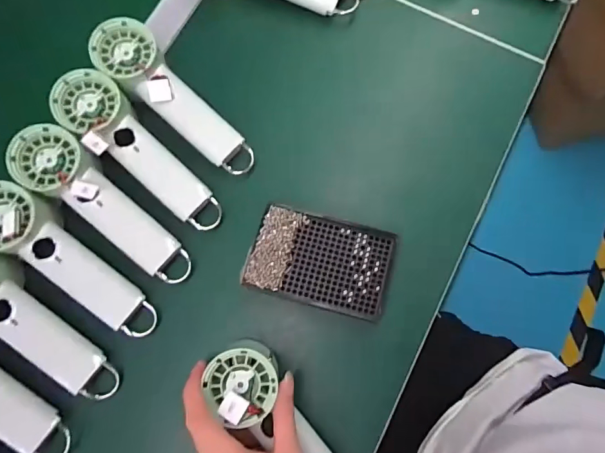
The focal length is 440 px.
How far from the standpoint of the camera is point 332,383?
429 millimetres

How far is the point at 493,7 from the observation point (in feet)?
1.723

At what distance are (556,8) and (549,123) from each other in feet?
2.486

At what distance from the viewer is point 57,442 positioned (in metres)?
0.415

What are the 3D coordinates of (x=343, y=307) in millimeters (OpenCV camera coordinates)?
(41, 80, 434)

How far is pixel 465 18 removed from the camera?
1.731 feet

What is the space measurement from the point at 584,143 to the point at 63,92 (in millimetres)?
1242

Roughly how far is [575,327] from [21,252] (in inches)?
46.54

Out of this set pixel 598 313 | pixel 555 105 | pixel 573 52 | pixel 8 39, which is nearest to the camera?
pixel 8 39

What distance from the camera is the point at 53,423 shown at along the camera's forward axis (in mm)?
417

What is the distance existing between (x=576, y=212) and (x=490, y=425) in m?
0.980

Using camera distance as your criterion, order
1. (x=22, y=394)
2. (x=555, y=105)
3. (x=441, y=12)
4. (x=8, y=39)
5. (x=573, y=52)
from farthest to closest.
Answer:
(x=555, y=105), (x=573, y=52), (x=8, y=39), (x=441, y=12), (x=22, y=394)

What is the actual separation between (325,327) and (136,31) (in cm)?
36.0

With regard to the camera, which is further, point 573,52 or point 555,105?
point 555,105

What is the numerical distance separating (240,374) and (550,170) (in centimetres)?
117.3

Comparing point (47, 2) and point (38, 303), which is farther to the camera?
point (47, 2)

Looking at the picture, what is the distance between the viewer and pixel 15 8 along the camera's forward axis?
59.3 centimetres

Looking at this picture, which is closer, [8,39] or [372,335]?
[372,335]

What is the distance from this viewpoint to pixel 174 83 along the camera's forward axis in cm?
46.4

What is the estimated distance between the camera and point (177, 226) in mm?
454

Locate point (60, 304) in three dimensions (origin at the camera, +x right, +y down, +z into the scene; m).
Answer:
(-0.229, 0.075, 0.433)

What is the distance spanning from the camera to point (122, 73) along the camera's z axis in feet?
1.523

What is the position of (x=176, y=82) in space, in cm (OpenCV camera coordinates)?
(-13.1, -15.1, 46.7)
